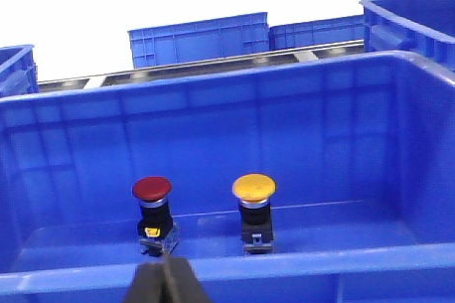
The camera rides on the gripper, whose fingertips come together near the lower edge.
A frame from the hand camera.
### Follow the gripper's pointing line: does it get within 50 mm of the red button located at x=151, y=189?
[A] No [B] Yes
[A]

### Along the gripper's pointing direction, how far is the fingertip plane from the red button located at x=151, y=189?
[A] 329 mm [B] 558 mm
[A]

### How far should the end effector advance along its axis to be level with the yellow button located at x=254, y=187?
[A] 640 mm [B] 301 mm
[B]

### With respect to the gripper, is the yellow button located at x=254, y=187 located on the left or on the right?
[A] right [B] left
[A]

